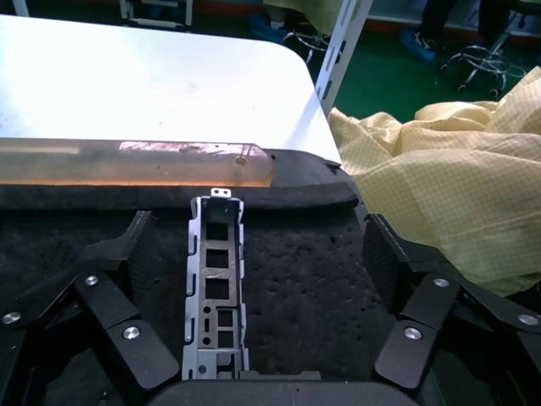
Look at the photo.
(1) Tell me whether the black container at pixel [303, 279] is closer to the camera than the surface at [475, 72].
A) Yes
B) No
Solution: A) Yes
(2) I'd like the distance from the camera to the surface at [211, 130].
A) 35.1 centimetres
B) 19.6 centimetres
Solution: A) 35.1 centimetres
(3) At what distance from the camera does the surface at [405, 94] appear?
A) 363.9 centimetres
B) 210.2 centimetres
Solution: B) 210.2 centimetres
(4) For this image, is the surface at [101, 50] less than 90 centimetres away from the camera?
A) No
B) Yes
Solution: B) Yes
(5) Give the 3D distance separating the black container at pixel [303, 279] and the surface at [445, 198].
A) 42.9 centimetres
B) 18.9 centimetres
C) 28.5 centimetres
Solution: B) 18.9 centimetres
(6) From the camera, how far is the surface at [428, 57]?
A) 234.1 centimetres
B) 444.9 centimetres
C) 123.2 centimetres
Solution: A) 234.1 centimetres
